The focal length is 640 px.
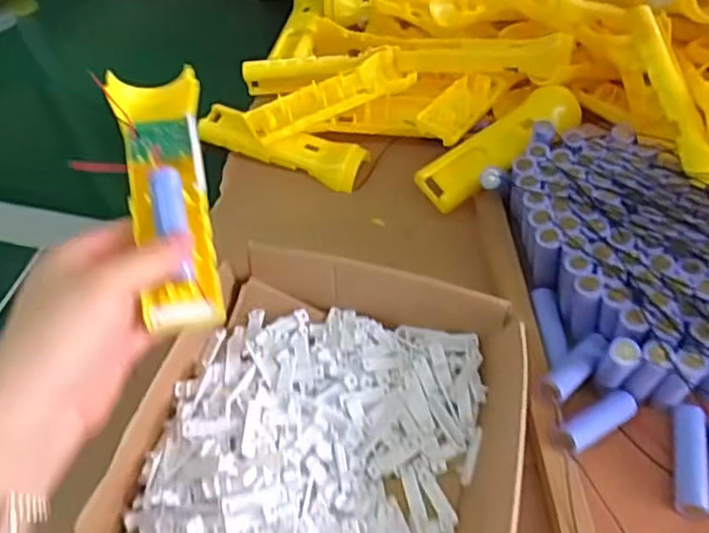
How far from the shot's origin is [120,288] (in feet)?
1.04

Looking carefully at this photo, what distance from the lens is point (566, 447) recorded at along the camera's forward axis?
0.39 metres

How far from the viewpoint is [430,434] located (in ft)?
1.37

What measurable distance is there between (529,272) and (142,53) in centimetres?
130.4

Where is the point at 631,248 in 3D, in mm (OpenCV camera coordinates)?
(185, -12, 427)

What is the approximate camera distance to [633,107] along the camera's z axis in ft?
1.73

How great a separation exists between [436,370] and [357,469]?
84mm

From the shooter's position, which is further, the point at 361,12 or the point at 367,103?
the point at 361,12

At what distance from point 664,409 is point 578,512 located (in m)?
0.10

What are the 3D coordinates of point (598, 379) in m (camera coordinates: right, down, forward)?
(0.161, 0.075, 0.420)

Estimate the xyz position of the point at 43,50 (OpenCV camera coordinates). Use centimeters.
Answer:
(-51.0, -35.4, 104.6)

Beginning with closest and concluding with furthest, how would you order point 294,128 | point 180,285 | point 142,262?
point 142,262 → point 180,285 → point 294,128

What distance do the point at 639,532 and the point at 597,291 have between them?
0.14m

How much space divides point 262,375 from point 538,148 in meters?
0.27

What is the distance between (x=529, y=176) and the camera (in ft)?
1.56

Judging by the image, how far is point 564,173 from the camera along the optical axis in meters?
0.47

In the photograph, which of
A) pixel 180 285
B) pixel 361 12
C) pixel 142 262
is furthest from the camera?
pixel 361 12

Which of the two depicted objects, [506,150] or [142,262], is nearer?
[142,262]

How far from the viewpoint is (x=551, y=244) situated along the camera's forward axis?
43.9cm

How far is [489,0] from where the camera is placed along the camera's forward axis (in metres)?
0.65

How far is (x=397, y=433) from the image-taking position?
0.41 metres

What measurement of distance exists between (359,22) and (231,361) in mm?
457

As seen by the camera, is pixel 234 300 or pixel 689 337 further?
pixel 234 300
